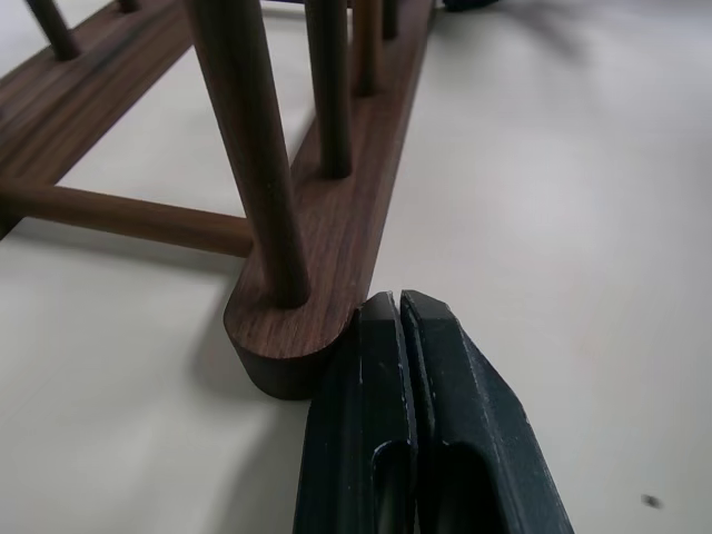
What's the camera's distance to the spot at pixel (x=142, y=504)? Answer: 8.6 cm.
hey which is further back, the spot at pixel (x=274, y=330) or the spot at pixel (x=328, y=134) Answer: The spot at pixel (x=328, y=134).
How far from the spot at pixel (x=100, y=209) is the spot at pixel (x=142, y=504)? Answer: 7.7 cm.
Pick the nearer of the spot at pixel (x=100, y=209) and the spot at pixel (x=136, y=29). Answer: The spot at pixel (x=100, y=209).
What's the depth to the spot at pixel (x=132, y=35)? Answer: 19.7 cm.
Can you measure the spot at pixel (x=274, y=330) to the spot at pixel (x=136, y=29)? Answer: 18.8 cm.
Determine the distance from the spot at pixel (x=132, y=35) to the spot at pixel (x=328, y=134). Answer: 14.5 cm.
